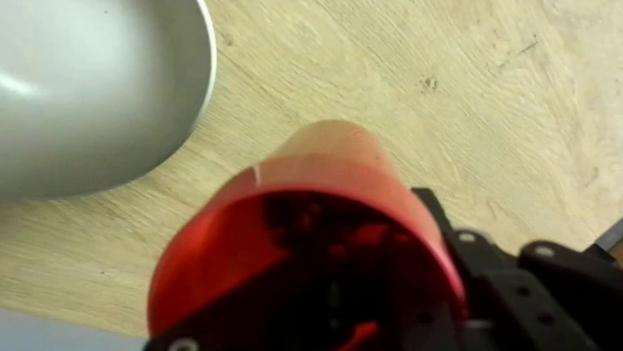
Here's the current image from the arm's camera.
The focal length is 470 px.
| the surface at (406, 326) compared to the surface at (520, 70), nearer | the surface at (406, 326) |
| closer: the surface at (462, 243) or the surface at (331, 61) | the surface at (462, 243) |
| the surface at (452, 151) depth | 46.5 cm |
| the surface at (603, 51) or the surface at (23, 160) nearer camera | the surface at (23, 160) |
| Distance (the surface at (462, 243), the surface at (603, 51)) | 45.4 cm |
